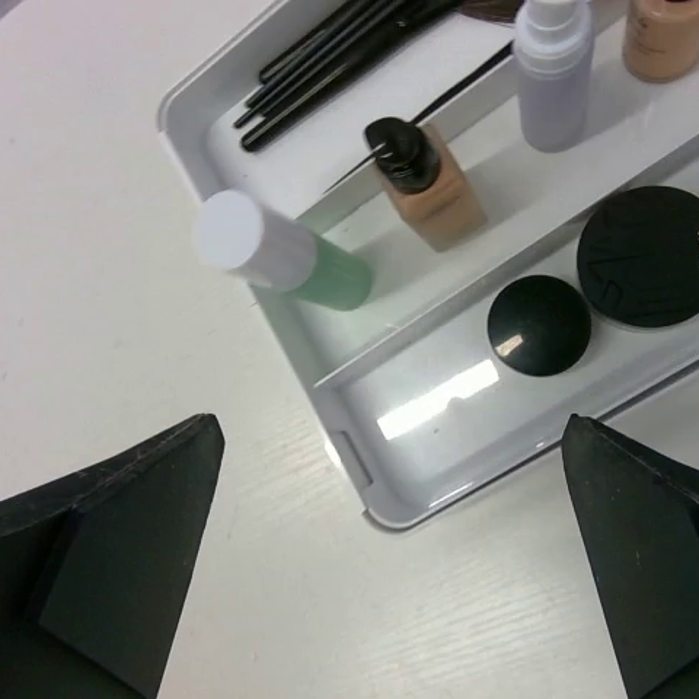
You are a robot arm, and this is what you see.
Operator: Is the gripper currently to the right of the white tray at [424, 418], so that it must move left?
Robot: no
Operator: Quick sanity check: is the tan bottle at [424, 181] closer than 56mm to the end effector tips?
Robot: no
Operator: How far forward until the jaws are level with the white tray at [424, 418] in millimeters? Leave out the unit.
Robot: 86
